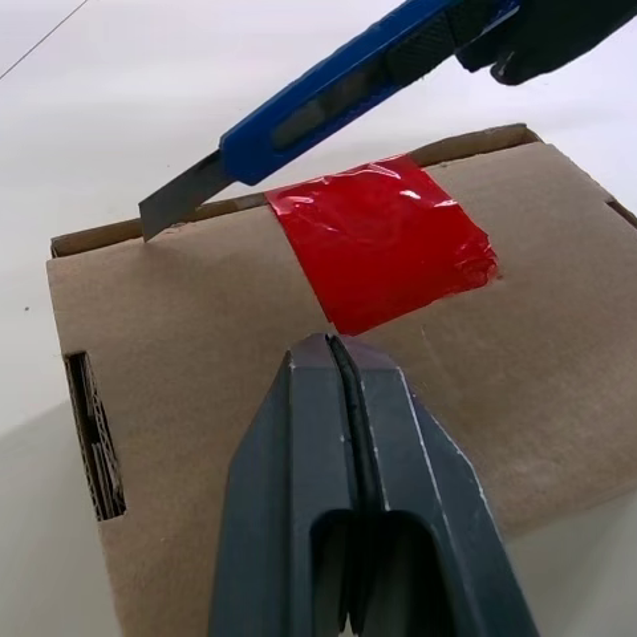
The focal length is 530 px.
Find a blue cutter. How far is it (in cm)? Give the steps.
Position in the image: (421, 32)
Edges: (303, 76), (338, 129)
Span in the image = sqrt((338 - 303)**2 + (129 - 76)**2) = 64 px
True span ~ 1.4 cm
Distance from the camera = focal length * true span / span in the image = 530 * 1.4 / 64 = 11.6 cm
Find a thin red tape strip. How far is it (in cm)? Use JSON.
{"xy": [382, 242], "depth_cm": 12.6}
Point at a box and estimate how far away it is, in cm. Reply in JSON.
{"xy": [568, 372], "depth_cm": 11.1}
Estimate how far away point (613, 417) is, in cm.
10.4
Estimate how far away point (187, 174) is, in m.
0.123
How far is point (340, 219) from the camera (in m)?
0.131
